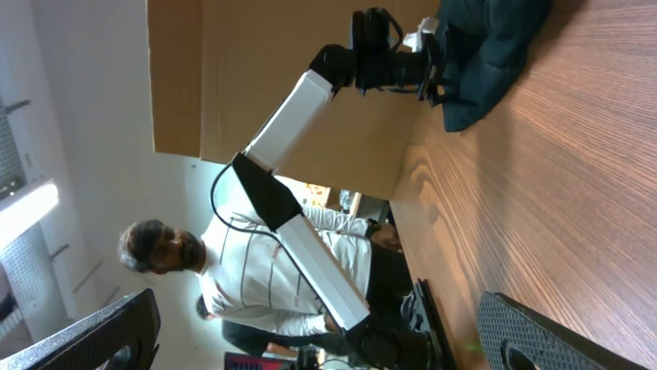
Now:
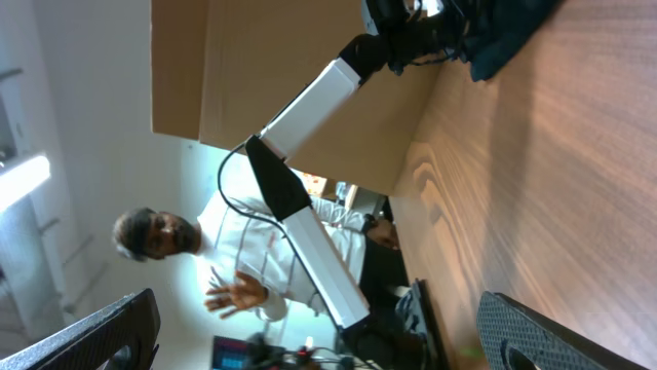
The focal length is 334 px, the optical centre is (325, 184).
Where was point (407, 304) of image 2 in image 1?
[411, 304]
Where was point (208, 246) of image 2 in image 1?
[213, 262]
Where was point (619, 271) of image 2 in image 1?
[602, 250]
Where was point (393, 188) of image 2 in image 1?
[393, 192]
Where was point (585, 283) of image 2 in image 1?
[573, 265]
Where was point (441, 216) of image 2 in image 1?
[439, 215]
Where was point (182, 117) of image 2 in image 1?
[182, 135]
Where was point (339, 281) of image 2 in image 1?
[338, 284]
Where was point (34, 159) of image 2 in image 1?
[43, 187]
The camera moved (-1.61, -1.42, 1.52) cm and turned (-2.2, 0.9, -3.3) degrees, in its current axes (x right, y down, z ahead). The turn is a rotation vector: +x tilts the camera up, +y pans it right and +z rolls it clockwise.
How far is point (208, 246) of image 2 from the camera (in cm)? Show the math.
Same point in image 1: (213, 262)
Lens distortion: small
Without the rotation = (213, 262) rotated by (2.2, -0.9, 3.3) degrees = (204, 242)
Disparity in x = 204 - 208 = -4 px, too small to triangulate
Depth ≈ 127.9 cm
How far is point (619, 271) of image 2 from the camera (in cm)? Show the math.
Same point in image 1: (602, 250)
Lens distortion: small
Without the rotation = (602, 250) rotated by (2.2, -0.9, 3.3) degrees = (587, 251)
Disparity in x = 587 - 619 = -32 px
Pixels from centre = 587 - 325 = 262 px
Depth = (focal length · move right - pixels from centre · move ahead) / disparity = (334 · (-1.61) - 262 · 1.52) / (-32) = (-537.74 - 398.24) / (-32) = -935.98 / (-32) = 29.2 cm
